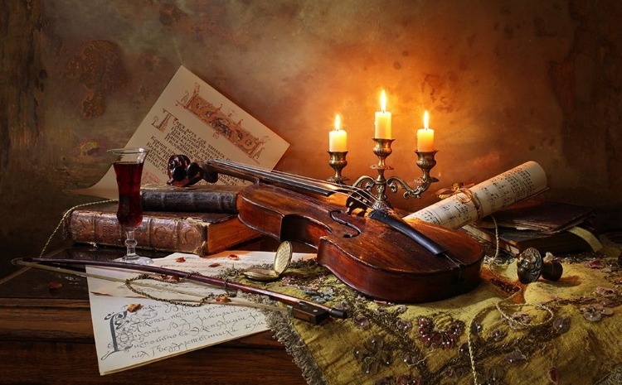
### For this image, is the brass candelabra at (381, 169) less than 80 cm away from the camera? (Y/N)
N

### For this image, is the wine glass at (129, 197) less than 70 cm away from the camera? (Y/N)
N

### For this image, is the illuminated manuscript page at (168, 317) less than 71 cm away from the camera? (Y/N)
N

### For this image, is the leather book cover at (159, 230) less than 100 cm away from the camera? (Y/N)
N

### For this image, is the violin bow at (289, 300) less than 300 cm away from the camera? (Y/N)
Y

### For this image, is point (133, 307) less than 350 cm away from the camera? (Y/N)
Y

